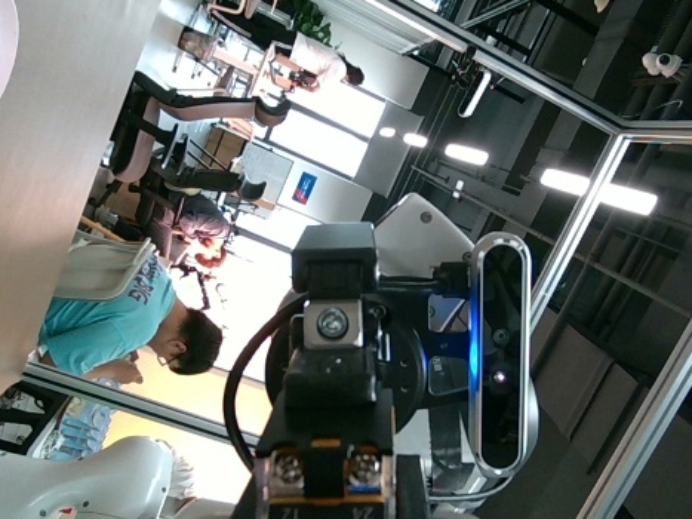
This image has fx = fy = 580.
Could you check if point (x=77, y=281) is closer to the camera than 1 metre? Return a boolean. False
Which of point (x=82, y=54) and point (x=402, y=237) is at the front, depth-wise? Point (x=402, y=237)
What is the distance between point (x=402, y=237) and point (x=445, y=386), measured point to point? About 0.082 metres
